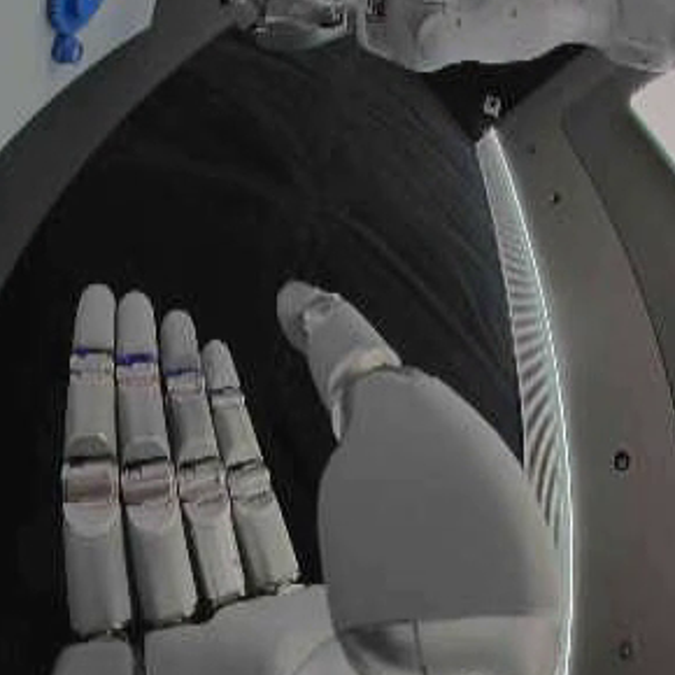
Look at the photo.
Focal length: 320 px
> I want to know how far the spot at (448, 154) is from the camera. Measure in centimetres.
I'd estimate 195.6 centimetres.
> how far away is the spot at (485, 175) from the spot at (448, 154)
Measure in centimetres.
approx 55.8 centimetres
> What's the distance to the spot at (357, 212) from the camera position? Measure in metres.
Estimated at 1.103 metres.
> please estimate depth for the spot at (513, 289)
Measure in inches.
Depth: 67.5 inches.
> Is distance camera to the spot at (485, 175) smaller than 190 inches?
Yep.
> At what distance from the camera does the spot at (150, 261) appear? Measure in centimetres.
61.4 centimetres from the camera.
